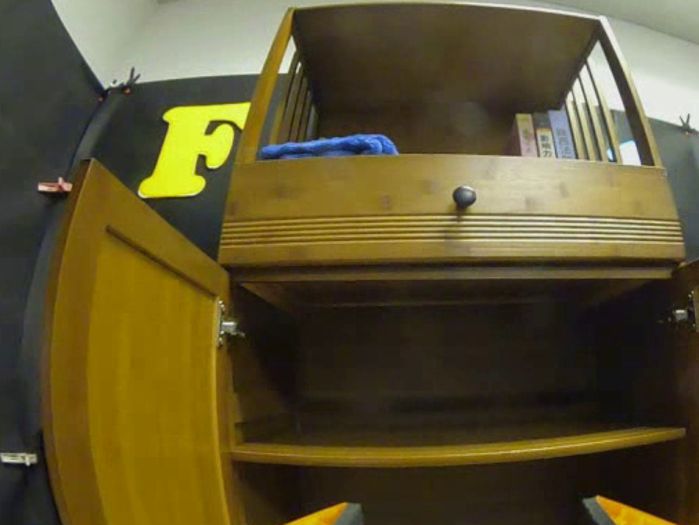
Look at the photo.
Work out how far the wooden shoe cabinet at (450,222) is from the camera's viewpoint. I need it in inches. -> 19.3 in
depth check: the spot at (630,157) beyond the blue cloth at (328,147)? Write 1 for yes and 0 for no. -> 1
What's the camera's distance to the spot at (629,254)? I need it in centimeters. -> 44.3 cm
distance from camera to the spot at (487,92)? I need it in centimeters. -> 92.8 cm
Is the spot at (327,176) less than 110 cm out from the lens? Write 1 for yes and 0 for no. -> 1
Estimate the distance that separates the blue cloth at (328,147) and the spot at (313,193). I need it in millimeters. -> 95 mm
